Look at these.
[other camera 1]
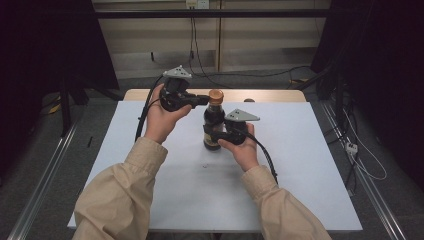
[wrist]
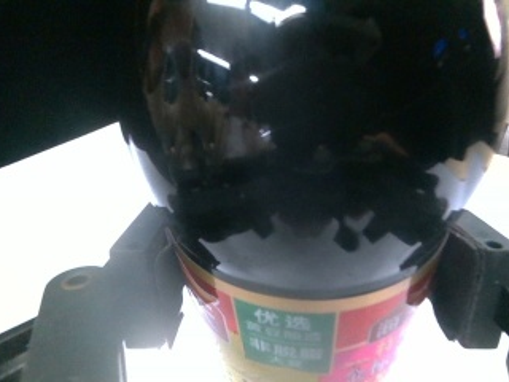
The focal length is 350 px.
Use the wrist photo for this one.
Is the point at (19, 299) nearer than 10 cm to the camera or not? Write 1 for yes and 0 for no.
0
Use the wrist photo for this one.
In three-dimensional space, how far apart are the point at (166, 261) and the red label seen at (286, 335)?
3.1 cm
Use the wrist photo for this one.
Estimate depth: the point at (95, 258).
25.8 cm
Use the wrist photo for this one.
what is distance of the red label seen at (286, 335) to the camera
6.1 cm
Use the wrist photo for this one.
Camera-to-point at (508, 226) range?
23.8 cm
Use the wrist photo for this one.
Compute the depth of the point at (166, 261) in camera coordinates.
7.7 cm
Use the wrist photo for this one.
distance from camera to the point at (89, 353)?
4.8 cm
